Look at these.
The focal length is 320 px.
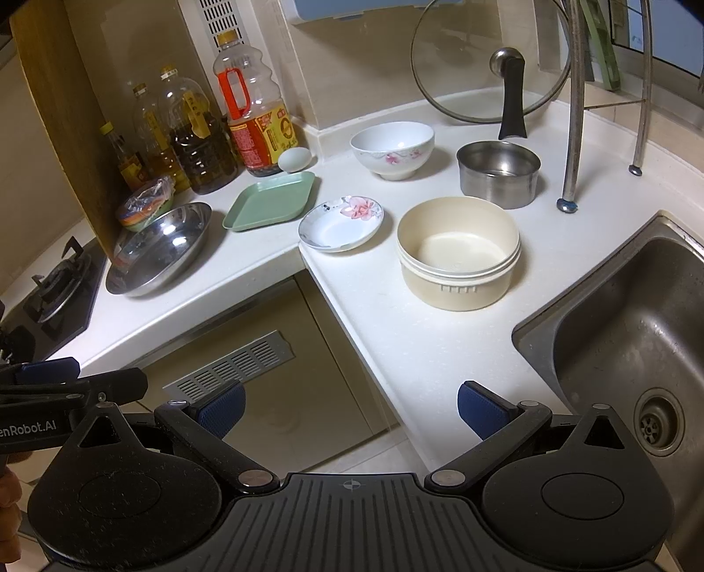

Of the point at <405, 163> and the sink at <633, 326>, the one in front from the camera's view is the sink at <633, 326>.
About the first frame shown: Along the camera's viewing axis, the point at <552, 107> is fifty centimetres out.
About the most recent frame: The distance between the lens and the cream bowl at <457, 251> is thirty-four centimetres.
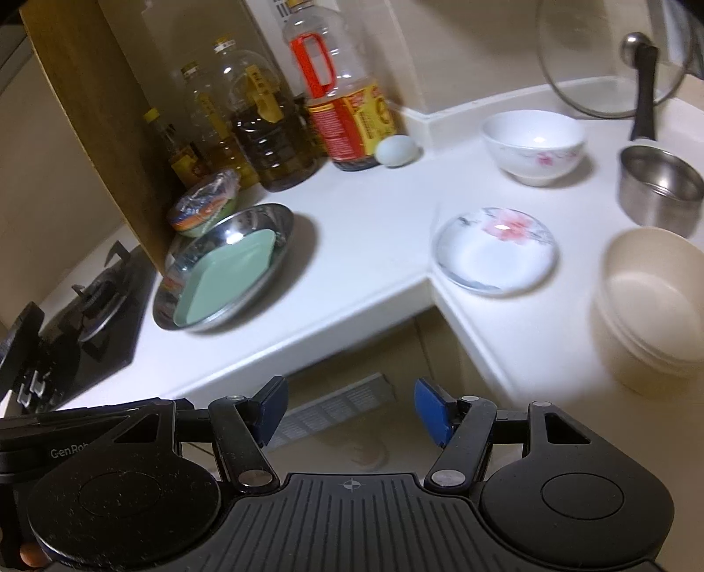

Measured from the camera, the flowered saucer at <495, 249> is twenty-eight centimetres away.
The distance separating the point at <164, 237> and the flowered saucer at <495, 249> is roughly fifty-two centimetres.
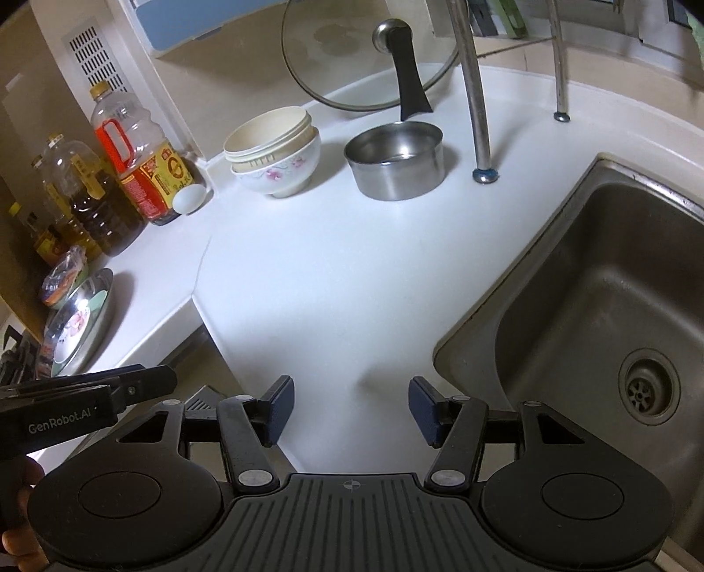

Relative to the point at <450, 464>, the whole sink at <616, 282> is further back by thirty-two centimetres.
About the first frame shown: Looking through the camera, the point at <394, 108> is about fifty-four centimetres away.
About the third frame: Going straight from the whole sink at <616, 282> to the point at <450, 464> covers fifty centimetres.
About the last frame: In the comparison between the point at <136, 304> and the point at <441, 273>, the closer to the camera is the point at <441, 273>.
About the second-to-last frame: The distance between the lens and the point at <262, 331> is thirty-one centimetres.
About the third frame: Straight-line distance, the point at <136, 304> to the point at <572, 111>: seventy-one centimetres.
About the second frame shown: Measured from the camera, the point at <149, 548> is three centimetres away.
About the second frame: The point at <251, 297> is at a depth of thirty-two centimetres.
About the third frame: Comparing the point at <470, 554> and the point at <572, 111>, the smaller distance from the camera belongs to the point at <470, 554>.
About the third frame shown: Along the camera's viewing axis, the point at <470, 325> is twenty-three centimetres out.
